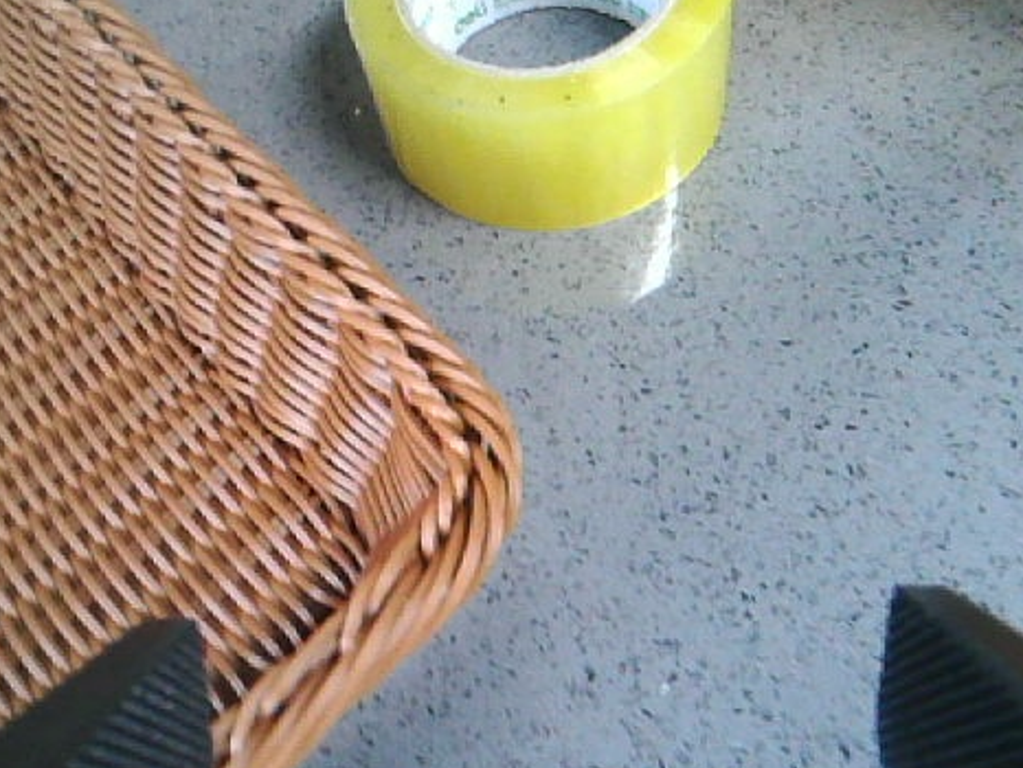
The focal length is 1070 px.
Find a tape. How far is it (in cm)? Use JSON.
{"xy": [558, 148], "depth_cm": 29.5}
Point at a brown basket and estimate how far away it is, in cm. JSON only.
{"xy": [159, 396], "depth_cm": 29.1}
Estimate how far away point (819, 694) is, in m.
0.250
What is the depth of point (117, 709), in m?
0.086
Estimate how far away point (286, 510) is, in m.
0.270
